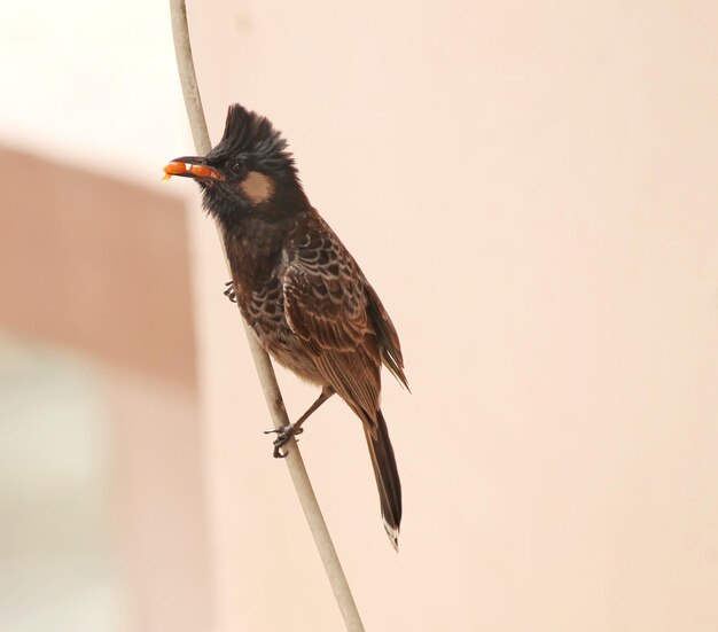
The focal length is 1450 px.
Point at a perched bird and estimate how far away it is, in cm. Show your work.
Location: (299, 287)
Endpoints: (227, 115), (396, 545)
Span in the image = √((396 - 227)² + (545 - 115)²) = 462 px
Real span ≈ 20.0 cm
Depth = focal length × real span / span in the image = 1450 × 20.0 / 462 = 62.8 cm
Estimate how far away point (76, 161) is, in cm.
81.4
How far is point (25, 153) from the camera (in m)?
0.820
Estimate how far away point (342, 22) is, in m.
0.794
